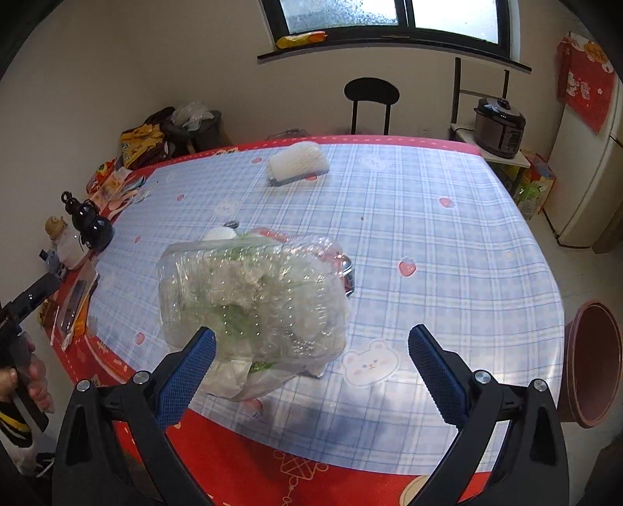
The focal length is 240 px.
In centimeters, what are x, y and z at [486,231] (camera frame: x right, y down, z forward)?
(29.1, -4.5, 31.4)

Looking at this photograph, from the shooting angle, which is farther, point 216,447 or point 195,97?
point 195,97

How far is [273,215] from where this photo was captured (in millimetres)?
431

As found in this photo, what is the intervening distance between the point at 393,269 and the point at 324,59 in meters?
1.196

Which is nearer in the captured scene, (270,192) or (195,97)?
(270,192)

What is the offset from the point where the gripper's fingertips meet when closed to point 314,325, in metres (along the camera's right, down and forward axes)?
(0.003, 0.017, 0.059)

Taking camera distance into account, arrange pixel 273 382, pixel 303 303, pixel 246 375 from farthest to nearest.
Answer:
pixel 273 382, pixel 246 375, pixel 303 303

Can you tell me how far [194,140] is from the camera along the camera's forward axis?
1.162 metres

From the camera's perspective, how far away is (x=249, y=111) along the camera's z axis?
3.924 feet

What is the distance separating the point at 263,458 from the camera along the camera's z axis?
0.209 meters

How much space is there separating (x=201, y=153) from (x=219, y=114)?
674mm

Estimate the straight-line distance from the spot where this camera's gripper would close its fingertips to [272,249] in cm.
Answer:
8.4

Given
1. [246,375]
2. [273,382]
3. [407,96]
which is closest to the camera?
[246,375]

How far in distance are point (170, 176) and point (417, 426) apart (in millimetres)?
867

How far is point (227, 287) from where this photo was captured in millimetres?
193

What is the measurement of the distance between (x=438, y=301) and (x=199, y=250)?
286 mm

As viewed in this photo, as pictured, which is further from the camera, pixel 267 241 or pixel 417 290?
pixel 417 290

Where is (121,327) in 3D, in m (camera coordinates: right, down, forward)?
(-0.385, 0.140, 0.361)

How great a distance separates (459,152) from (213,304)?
0.571 meters

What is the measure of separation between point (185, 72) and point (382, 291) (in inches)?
61.13

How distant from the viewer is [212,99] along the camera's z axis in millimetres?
1113

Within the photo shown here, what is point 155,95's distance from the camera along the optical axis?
3.412ft

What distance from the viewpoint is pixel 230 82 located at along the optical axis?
1032 millimetres

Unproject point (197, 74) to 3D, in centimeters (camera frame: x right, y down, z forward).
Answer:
(-65.8, -107.4, 96.8)

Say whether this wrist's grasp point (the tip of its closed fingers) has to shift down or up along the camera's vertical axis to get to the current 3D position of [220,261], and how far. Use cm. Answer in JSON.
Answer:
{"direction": "up", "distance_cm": 3.4}

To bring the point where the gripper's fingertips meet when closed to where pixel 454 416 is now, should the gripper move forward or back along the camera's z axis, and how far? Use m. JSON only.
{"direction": "back", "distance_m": 0.070}

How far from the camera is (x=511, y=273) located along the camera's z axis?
0.257 m
